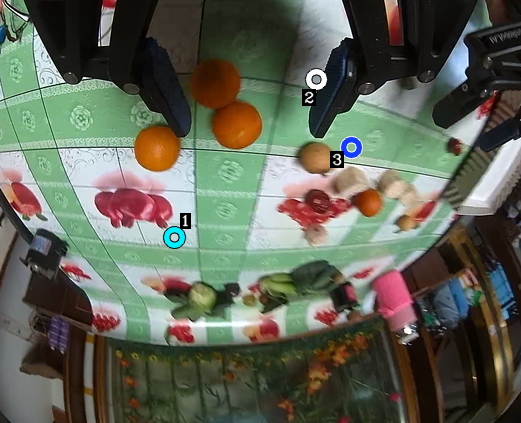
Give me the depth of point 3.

~181 mm

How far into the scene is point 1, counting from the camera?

~245 mm

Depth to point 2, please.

~131 mm

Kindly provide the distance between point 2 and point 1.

~217 mm

